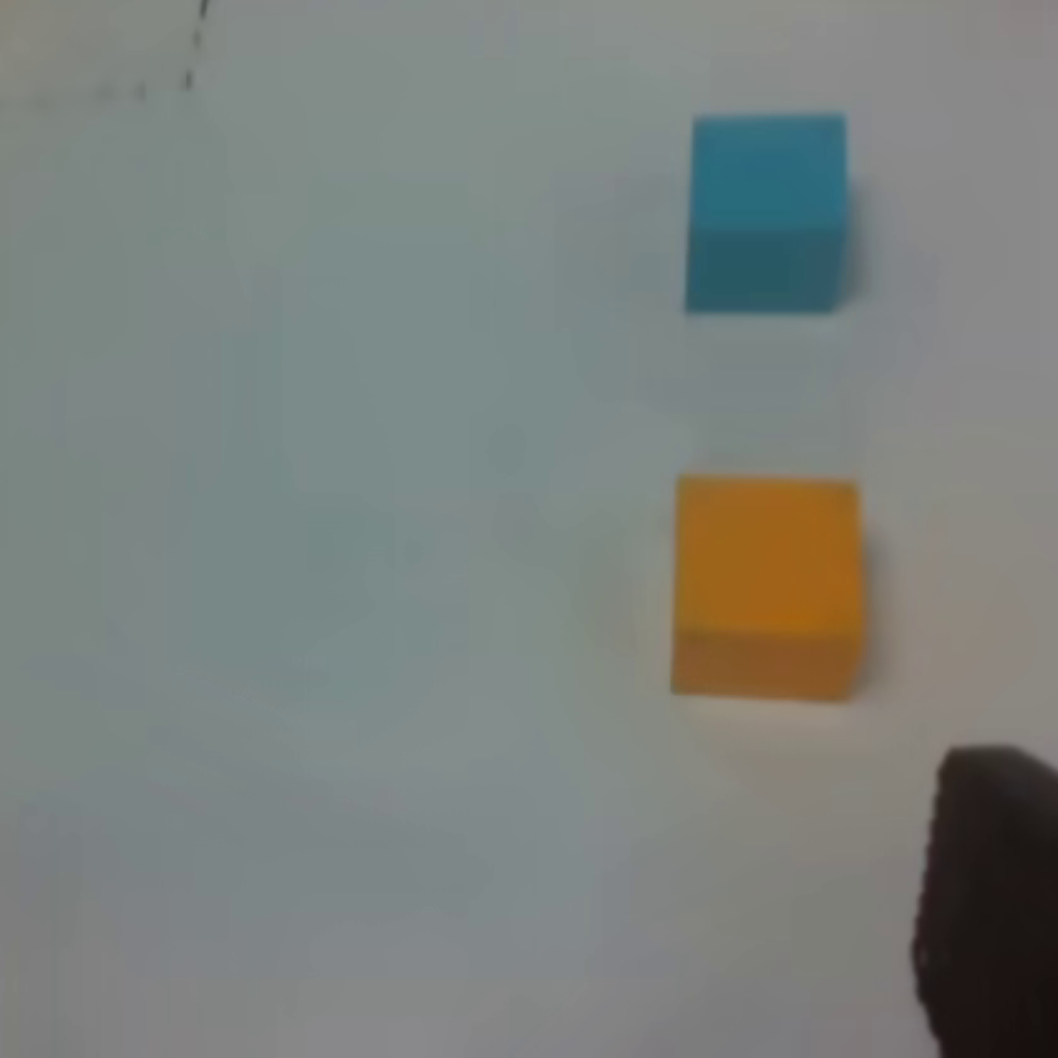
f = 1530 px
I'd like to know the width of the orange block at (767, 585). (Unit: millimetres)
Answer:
41
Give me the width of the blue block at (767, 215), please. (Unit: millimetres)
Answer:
39
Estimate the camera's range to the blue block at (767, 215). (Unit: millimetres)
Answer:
400
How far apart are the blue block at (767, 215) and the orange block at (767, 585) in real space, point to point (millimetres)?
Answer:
109
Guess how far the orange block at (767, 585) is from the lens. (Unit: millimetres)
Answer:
343
